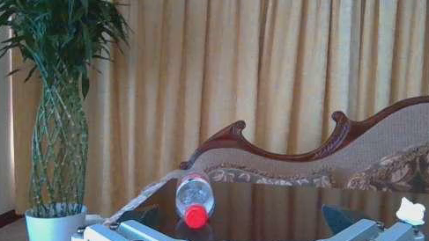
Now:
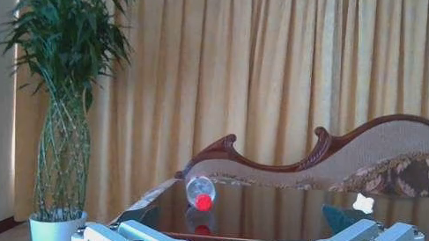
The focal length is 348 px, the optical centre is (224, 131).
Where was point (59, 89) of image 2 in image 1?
[51, 74]
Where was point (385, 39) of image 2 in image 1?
[409, 12]
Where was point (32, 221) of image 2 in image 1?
[28, 217]
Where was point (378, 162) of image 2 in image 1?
[404, 149]
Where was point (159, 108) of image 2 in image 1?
[163, 94]
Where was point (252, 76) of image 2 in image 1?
[262, 58]
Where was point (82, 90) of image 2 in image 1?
[77, 75]
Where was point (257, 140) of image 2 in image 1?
[269, 126]
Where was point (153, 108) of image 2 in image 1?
[156, 94]
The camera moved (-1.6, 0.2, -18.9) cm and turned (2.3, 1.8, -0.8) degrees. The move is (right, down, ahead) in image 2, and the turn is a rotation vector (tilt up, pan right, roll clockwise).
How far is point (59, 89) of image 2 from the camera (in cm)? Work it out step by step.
Same point in image 1: (51, 74)
Lens distortion: small
Without the rotation = (51, 74) rotated by (-2.3, -1.8, 0.8) degrees = (39, 85)
Disparity in x = 39 - 59 = -20 px
Pixels from centre = 39 - 224 = -185 px
Depth = (focal length × move right - pixels from centre × move ahead) / disparity = (348 × (-1.6) - (-185) × (-18.9)) / (-20) = (-556.8 - 3496.5) / (-20) = -4053.3 / (-20) = 202.7 cm
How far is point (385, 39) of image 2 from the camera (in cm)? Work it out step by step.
Same point in image 1: (409, 12)
Lens distortion: small
Without the rotation = (409, 12) rotated by (-2.3, -1.8, 0.8) degrees = (394, 32)
Disparity in x = 394 - 385 = 9 px, too small to triangulate
Depth by eye ≈ 264.8 cm
